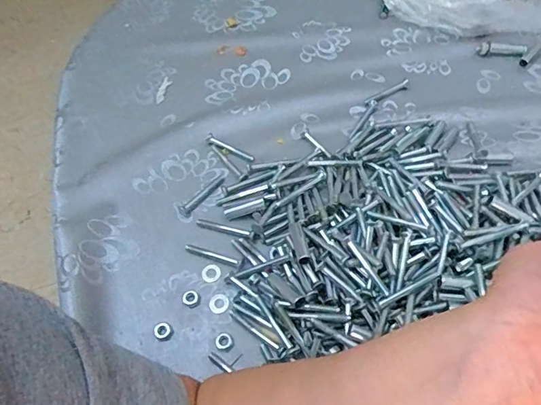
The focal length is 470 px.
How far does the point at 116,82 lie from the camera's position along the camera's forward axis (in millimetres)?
547

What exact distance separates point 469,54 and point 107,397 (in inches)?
20.42

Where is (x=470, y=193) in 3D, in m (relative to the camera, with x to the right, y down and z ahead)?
(0.183, -0.008, 0.434)

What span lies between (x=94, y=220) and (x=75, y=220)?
0.052 ft

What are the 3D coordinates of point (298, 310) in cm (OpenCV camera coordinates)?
(2.2, 8.5, 37.5)

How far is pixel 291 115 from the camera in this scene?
509 mm

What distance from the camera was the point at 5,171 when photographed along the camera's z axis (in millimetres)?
1404

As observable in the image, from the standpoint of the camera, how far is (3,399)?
20.0cm

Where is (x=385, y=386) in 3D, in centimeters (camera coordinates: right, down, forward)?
(5.2, 8.3, 21.3)

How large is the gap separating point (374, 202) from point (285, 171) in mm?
93

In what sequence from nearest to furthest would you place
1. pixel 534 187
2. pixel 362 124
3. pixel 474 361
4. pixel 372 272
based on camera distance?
pixel 474 361 < pixel 372 272 < pixel 534 187 < pixel 362 124

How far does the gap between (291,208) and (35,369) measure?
0.870 feet

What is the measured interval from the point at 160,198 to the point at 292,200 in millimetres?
129

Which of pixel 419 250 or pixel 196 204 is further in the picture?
pixel 196 204

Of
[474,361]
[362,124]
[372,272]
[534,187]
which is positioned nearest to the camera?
[474,361]

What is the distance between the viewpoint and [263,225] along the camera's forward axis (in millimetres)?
432

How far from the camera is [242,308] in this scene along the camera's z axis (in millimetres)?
393

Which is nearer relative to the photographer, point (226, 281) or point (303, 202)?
point (226, 281)

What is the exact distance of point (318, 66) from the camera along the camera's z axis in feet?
1.830

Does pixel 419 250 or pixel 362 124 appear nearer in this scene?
pixel 419 250

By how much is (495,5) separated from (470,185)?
232 millimetres

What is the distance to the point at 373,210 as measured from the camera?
420mm

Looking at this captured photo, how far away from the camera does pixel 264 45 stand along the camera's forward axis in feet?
1.893
